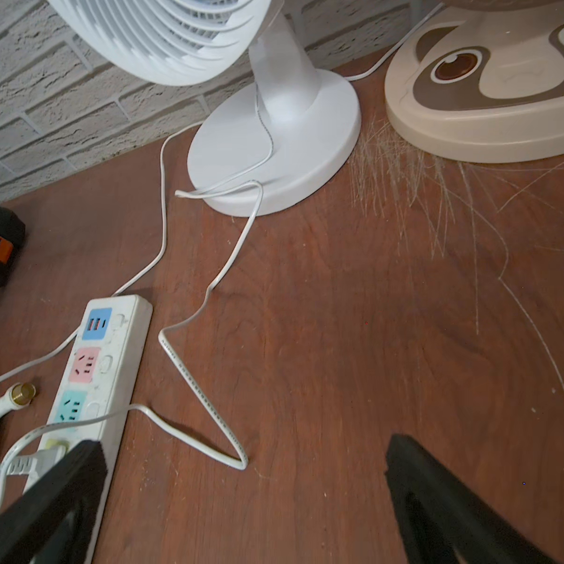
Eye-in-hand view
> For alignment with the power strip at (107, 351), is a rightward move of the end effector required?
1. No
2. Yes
1
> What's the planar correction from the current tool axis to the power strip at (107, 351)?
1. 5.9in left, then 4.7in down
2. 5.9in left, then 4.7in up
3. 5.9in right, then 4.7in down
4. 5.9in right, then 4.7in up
1
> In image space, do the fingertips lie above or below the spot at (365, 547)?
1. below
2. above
2
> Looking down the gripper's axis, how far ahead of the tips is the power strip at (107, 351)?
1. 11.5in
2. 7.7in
2
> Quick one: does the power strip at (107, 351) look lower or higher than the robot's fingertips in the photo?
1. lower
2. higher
2
